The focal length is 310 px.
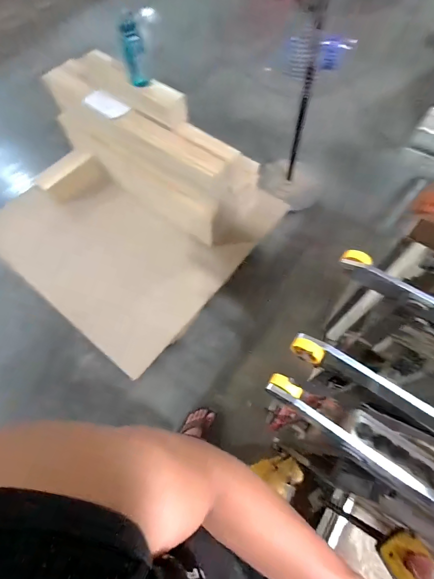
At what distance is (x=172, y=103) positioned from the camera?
128.8 cm

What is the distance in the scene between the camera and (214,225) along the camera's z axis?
150.3 cm

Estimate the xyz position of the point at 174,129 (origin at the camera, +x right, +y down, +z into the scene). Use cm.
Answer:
(-18.3, -69.3, 134.8)

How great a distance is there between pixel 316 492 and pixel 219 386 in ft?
1.866

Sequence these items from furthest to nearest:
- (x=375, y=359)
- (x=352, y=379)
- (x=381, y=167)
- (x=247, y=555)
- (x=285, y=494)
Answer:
(x=381, y=167) → (x=285, y=494) → (x=352, y=379) → (x=375, y=359) → (x=247, y=555)

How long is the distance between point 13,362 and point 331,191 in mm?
1980

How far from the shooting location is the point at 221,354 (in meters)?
1.490

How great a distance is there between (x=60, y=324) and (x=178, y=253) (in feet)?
2.237

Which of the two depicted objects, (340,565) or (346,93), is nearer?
(340,565)

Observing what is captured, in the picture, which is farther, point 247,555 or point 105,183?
point 105,183

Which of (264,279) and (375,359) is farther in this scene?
(264,279)

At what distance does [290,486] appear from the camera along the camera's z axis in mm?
1162

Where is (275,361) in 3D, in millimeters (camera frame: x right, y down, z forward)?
(270, 333, 1444)

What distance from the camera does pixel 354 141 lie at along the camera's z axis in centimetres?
173.0

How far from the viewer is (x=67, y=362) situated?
1.553 metres

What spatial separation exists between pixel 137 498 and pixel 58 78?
1.923 meters

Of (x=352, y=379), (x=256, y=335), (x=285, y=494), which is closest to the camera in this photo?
(x=352, y=379)

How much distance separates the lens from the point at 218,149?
135.1 cm

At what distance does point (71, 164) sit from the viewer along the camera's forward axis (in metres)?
1.697

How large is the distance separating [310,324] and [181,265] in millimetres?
666

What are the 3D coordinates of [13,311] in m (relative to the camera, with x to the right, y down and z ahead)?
(-0.976, 0.107, 1.493)

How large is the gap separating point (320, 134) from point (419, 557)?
5.873 feet

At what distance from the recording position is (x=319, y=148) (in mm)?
1751
